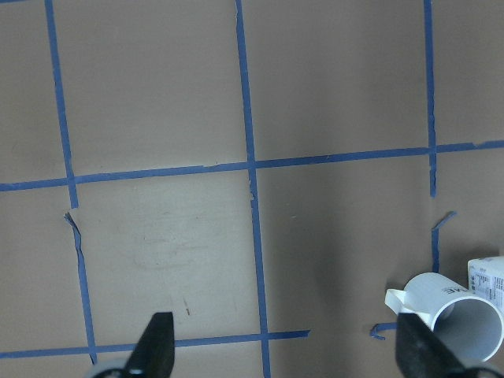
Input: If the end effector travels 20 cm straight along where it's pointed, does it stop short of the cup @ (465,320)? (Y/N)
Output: Y
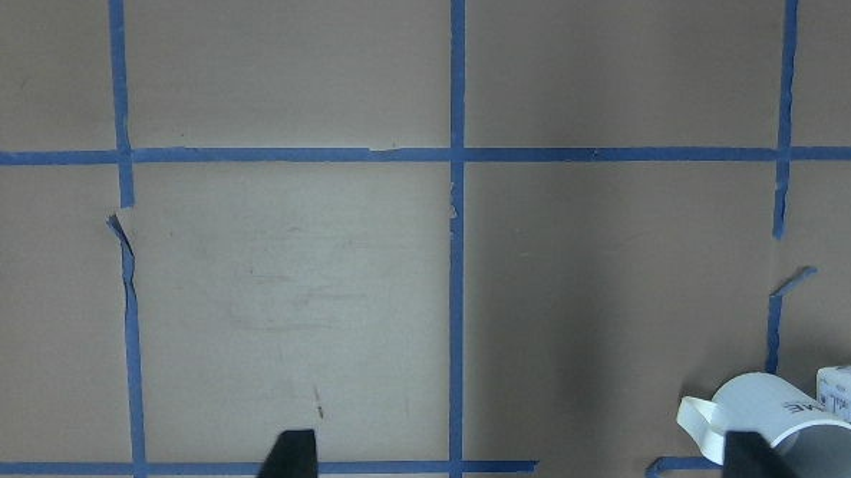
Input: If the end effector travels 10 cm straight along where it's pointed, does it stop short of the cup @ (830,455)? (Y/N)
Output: Y
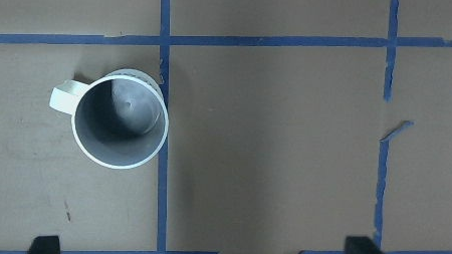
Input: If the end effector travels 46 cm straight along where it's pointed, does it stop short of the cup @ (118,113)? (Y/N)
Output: N
